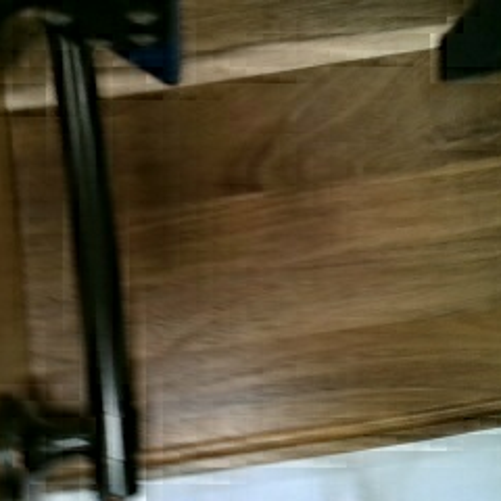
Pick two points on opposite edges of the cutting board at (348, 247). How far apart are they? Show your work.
Real size ≈ 22.2 cm
Endpoints: (321, 66), (379, 444)
Size in the image = √((379 - 321)² + (444 - 66)²) = 382 px
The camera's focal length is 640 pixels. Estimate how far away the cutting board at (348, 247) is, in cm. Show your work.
Depth = focal length × real size / size in the image = 640 × 22.2 / 382 = 37.2 cm
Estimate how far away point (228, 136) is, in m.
0.385
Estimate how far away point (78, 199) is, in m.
0.304
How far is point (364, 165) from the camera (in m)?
0.380
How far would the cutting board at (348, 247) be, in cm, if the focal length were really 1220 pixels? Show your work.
Depth = focal length × real size / size in the image = 1220 × 22.2 / 382 = 70.9 cm
